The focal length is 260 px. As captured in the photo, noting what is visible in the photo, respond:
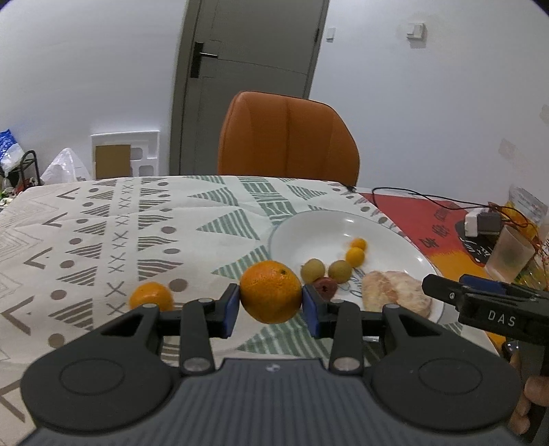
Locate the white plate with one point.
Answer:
(377,226)

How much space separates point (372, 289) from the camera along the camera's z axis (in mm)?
253

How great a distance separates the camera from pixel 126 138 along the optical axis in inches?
51.41

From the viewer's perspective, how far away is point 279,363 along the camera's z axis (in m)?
0.060

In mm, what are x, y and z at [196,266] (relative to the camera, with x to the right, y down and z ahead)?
(-78, 38, 252)

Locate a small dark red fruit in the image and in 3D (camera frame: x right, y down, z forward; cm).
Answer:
(325, 287), at (5.1, 5.6, 23.9)

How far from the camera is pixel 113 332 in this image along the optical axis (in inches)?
2.82

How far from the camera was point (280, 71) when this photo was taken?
1.425 metres

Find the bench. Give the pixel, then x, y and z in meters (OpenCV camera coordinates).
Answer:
(102,223), at (-0.224, -0.008, 0.284)

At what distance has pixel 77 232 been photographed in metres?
0.257

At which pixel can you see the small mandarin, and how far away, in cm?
(150, 296), 17.9 cm

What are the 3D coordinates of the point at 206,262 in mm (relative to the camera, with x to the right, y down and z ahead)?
(-70, 35, 261)

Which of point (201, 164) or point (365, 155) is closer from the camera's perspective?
point (365, 155)

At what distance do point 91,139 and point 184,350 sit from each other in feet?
5.531

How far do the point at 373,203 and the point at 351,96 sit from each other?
0.978 m

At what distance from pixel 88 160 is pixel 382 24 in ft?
6.117

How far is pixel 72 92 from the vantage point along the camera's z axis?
1017 millimetres

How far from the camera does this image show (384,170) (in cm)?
106.4

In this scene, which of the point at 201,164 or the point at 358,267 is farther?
the point at 201,164

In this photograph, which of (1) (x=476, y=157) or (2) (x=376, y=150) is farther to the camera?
(2) (x=376, y=150)

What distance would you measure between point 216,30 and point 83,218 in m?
1.451
